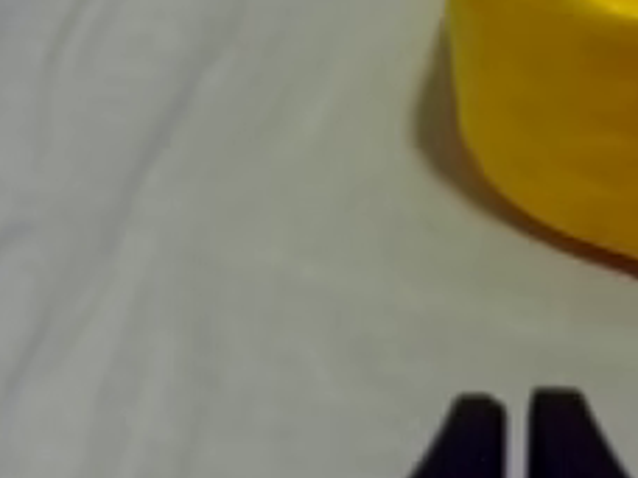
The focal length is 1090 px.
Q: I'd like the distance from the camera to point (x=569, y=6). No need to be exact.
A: 287mm
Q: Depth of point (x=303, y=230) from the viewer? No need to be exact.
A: 362mm
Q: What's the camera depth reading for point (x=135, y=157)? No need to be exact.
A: 379mm
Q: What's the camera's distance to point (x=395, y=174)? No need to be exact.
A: 383mm
